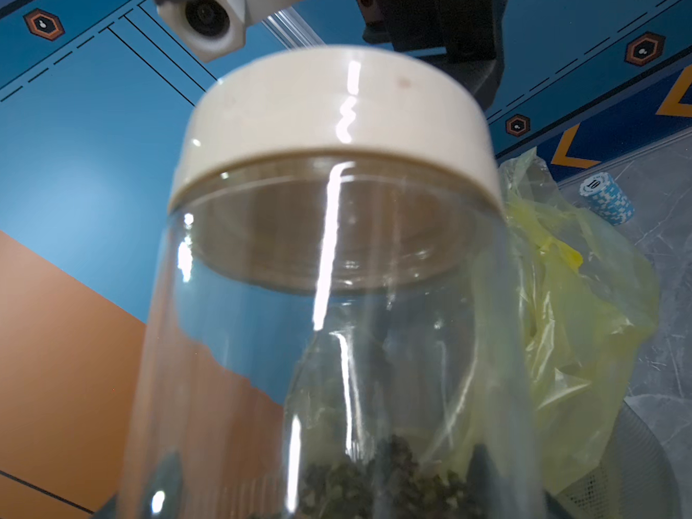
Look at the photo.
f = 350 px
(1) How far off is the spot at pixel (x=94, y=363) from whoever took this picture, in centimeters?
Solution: 43.6
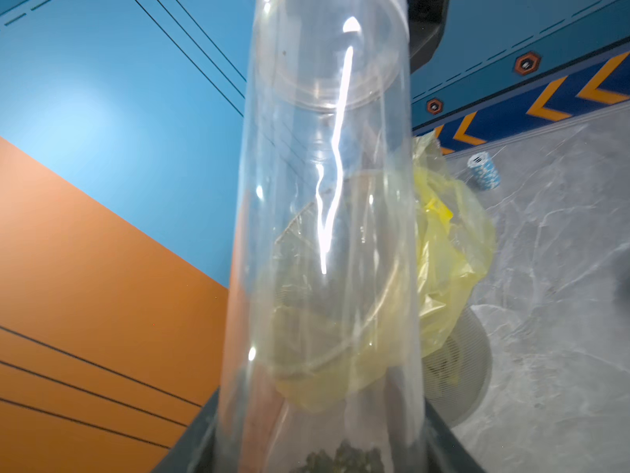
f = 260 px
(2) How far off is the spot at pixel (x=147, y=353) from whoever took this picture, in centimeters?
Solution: 48.0
